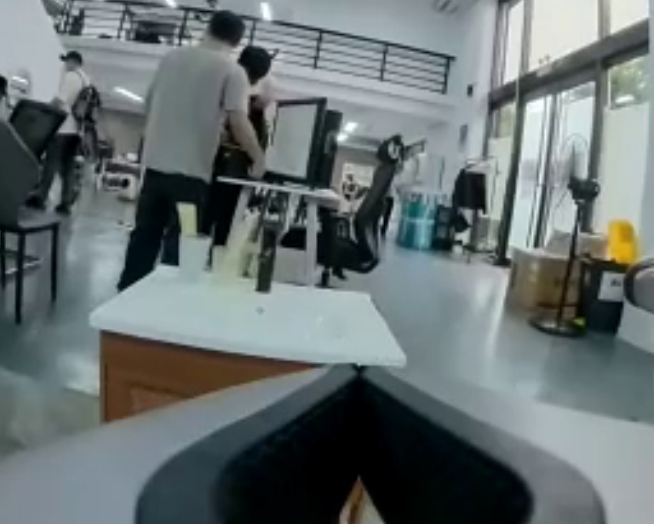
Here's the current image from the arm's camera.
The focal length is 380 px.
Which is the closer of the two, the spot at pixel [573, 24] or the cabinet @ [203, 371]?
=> The cabinet @ [203, 371].
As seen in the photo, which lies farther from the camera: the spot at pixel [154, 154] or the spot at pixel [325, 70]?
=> The spot at pixel [325, 70].
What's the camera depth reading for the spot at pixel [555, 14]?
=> 3.65 m.
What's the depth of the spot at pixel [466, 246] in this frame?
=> 5.37 m.
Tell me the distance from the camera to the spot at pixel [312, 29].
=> 5.68 m.
